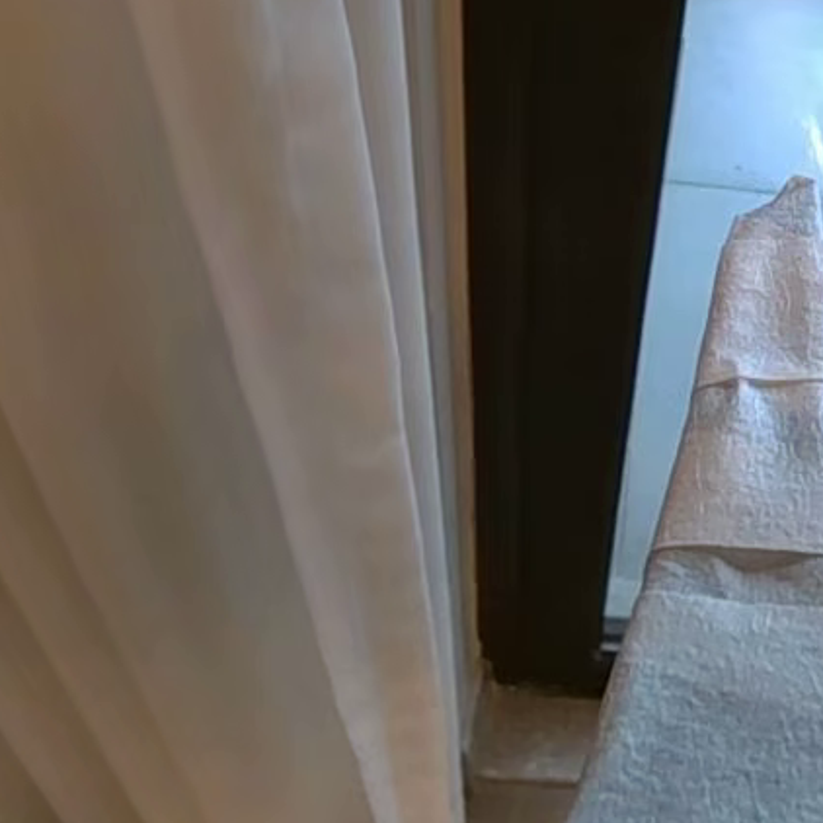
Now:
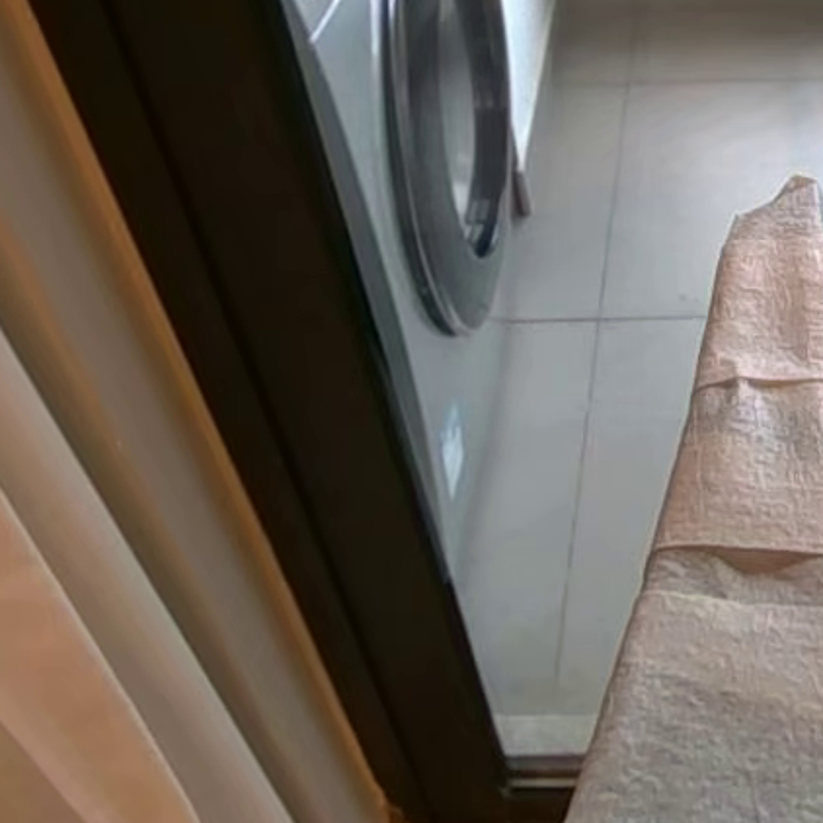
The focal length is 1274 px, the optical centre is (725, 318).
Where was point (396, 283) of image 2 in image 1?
hidden
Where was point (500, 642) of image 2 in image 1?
hidden
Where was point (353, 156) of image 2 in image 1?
hidden
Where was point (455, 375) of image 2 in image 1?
hidden
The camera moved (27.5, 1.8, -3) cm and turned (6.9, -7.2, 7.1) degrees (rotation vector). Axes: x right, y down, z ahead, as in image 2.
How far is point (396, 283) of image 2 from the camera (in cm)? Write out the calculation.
Match in image 1: hidden, so can't triangulate
Depth: about 113.6 cm
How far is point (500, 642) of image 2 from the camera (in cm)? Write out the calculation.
Match in image 1: hidden, so can't triangulate
Depth: about 137.3 cm
